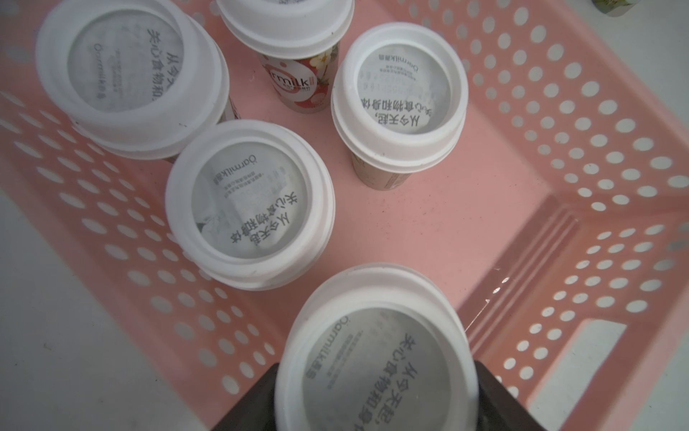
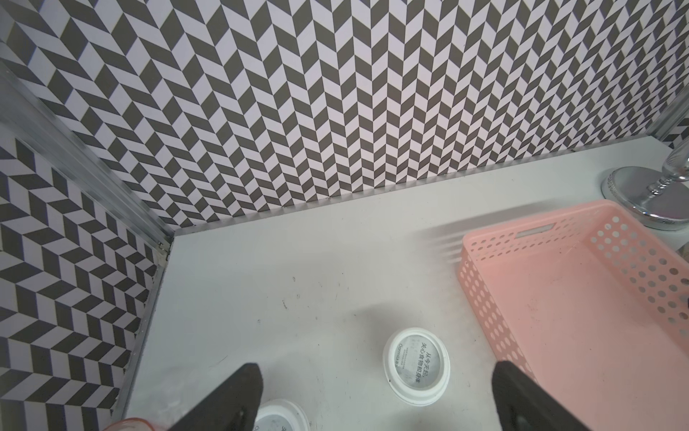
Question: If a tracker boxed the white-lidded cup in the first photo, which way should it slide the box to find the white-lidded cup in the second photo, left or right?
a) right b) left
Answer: a) right

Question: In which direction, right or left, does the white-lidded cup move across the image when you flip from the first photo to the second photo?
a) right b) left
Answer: a) right

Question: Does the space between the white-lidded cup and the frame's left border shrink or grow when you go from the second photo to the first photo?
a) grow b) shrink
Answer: b) shrink

